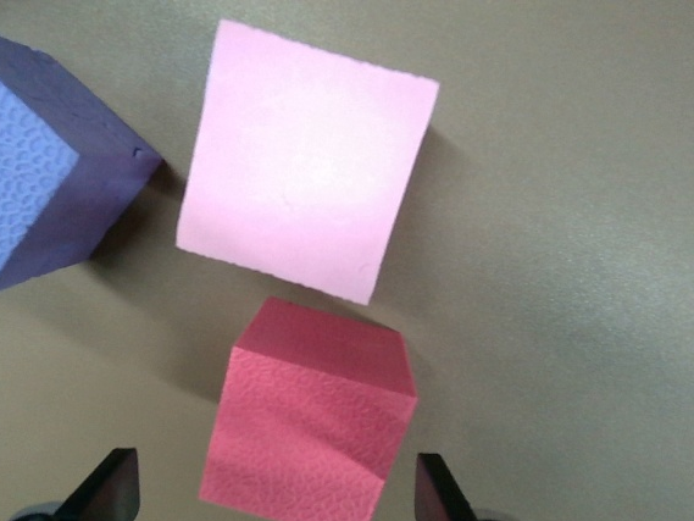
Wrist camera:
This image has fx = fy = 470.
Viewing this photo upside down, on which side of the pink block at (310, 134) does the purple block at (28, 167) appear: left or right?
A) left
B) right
B)
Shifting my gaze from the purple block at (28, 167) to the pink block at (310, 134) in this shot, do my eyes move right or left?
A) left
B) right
B)
